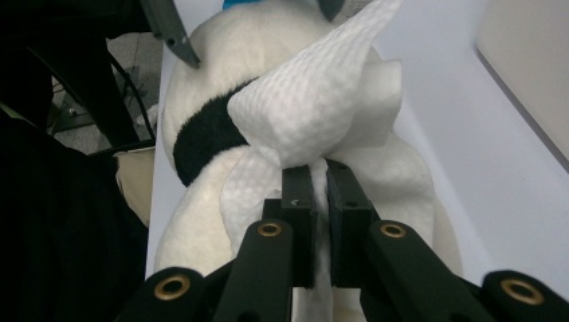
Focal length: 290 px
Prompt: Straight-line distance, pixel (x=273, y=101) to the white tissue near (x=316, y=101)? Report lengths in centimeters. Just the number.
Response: 1.3

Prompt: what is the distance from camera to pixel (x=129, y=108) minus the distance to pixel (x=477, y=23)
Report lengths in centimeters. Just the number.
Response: 96.2

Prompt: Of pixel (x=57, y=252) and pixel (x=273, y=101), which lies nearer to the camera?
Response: pixel (x=273, y=101)

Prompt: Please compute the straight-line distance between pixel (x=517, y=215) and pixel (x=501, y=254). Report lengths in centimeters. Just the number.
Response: 3.4

